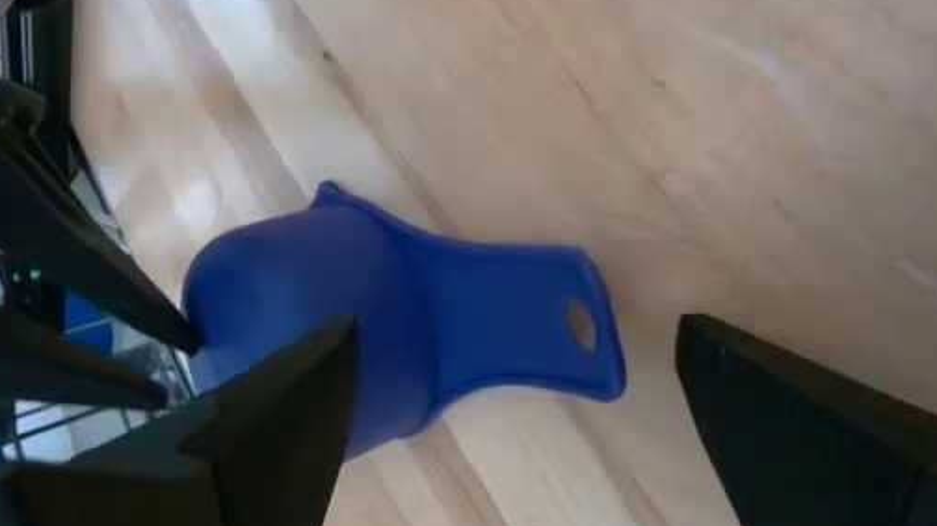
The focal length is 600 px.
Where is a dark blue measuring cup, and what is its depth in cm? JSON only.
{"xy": [463, 305], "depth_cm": 13.7}
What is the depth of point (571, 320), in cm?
11.6
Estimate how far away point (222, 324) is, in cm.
14.6
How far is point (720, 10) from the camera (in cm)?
8.5
